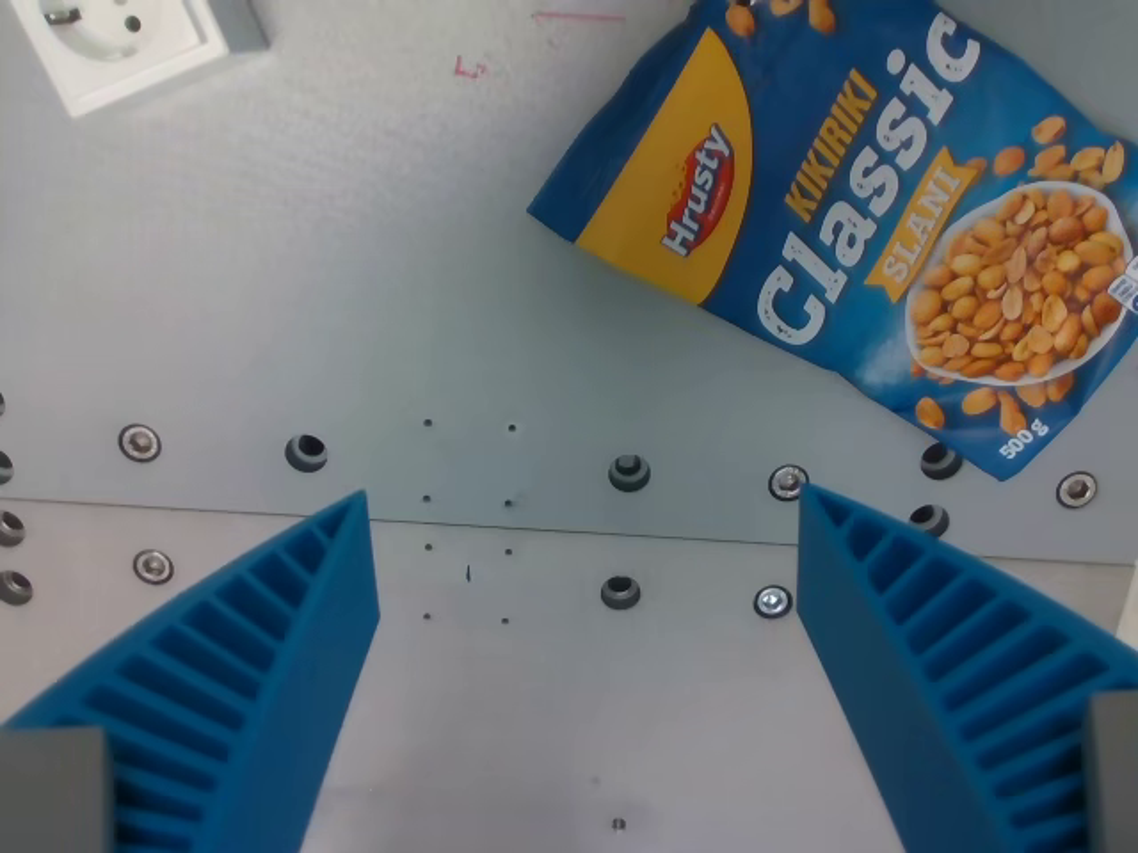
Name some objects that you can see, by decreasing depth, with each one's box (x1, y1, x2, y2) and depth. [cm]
- blue peanut bag: [530, 0, 1138, 480]; 38.5 cm
- white power socket: [11, 0, 265, 116]; 36.3 cm

